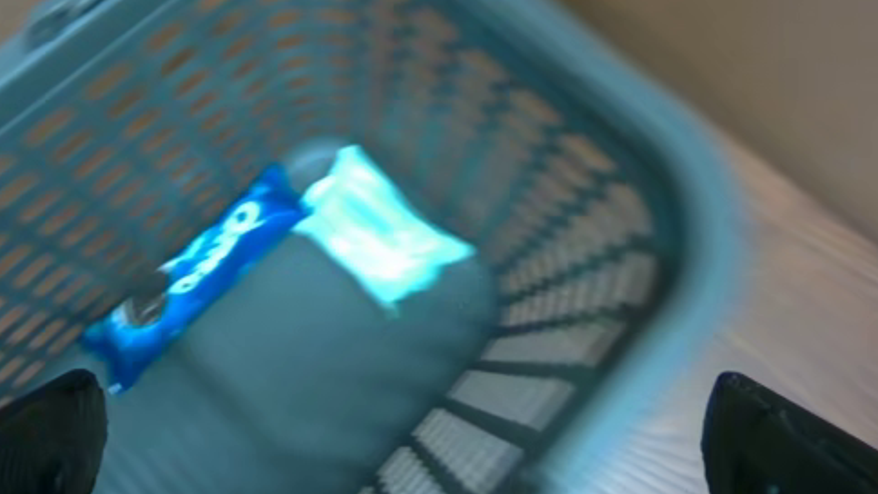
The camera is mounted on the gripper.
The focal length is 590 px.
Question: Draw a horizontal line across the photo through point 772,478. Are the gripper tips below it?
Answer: No.

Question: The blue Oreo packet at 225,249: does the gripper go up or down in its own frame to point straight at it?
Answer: Down.

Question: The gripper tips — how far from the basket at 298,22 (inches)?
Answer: 13.1 in.

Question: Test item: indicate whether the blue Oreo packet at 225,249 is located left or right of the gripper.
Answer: Left.

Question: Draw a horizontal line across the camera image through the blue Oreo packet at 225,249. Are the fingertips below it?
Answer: Yes.

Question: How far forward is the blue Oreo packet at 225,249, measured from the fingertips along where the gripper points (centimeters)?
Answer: 31.8 cm.

